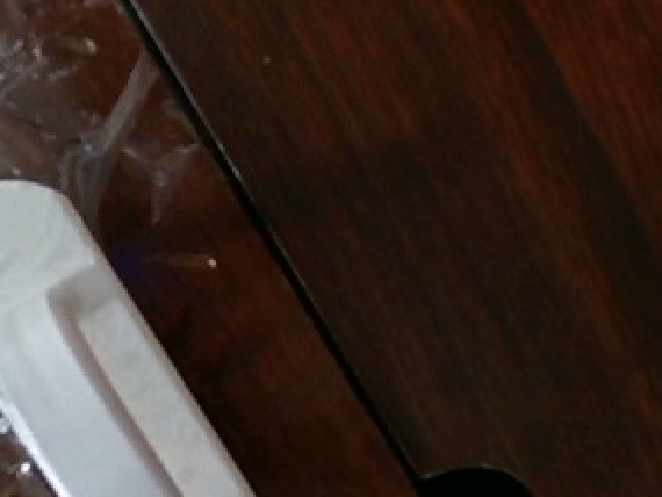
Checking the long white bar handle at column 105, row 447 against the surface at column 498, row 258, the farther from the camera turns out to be the surface at column 498, row 258.
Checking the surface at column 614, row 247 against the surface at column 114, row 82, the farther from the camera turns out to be the surface at column 614, row 247.
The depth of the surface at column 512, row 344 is 8 inches.
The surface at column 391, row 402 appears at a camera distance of 7 inches.
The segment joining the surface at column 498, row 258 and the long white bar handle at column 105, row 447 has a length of 3 inches.
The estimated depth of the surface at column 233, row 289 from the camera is 7 inches.
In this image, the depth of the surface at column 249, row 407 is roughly 7 inches.
